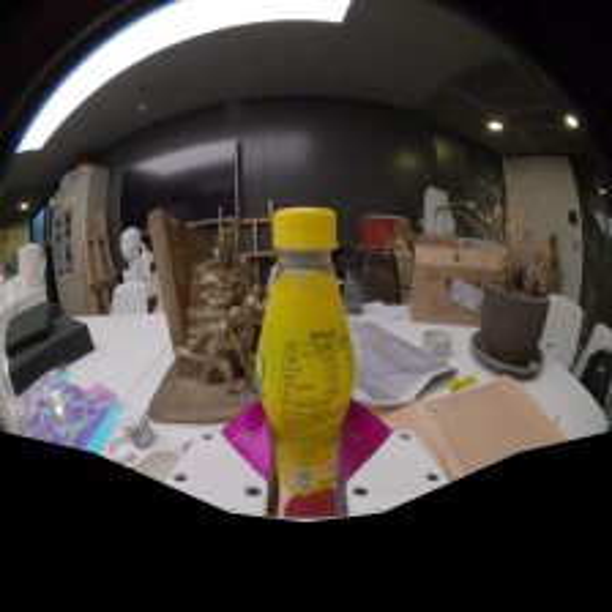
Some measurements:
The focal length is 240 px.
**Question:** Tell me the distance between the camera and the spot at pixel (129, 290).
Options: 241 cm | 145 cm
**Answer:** 145 cm

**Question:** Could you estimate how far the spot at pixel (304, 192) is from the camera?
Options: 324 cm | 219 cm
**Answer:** 219 cm

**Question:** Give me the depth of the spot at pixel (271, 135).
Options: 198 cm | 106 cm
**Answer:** 198 cm

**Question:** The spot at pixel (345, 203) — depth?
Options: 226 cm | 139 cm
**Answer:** 226 cm

